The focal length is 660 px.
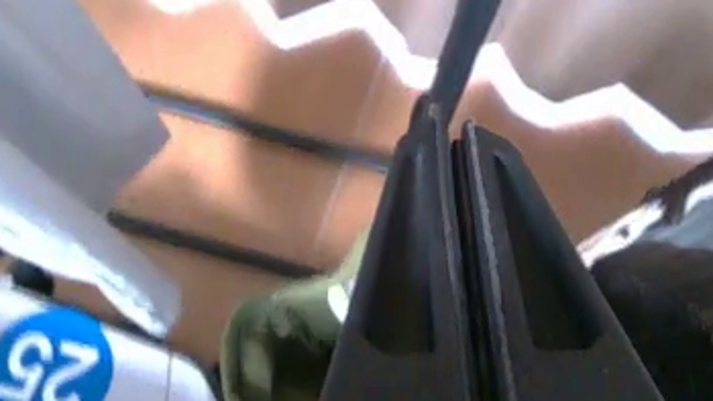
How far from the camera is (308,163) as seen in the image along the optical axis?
2.756ft

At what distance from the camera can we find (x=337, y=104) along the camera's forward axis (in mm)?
863

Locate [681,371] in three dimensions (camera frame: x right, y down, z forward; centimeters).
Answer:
(41.2, 21.7, 81.0)

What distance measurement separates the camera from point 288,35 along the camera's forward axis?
876 mm

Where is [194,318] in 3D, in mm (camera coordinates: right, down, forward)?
(-189, 139, 799)

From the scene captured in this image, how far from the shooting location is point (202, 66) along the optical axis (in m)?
0.860

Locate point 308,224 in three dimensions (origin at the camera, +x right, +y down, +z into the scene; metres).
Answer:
(-0.057, 0.030, 0.825)

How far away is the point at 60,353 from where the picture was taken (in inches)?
22.00

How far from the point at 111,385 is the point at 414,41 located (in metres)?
0.541

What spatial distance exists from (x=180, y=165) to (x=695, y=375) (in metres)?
0.698

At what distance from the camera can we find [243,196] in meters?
0.828

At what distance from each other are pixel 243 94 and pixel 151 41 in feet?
0.447

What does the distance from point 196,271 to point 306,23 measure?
34.9 centimetres

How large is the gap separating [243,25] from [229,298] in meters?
0.356

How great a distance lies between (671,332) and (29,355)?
721 mm

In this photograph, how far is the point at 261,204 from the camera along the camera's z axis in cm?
82.9

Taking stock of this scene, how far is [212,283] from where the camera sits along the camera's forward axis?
80.2 cm

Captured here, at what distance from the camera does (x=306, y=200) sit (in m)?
0.832
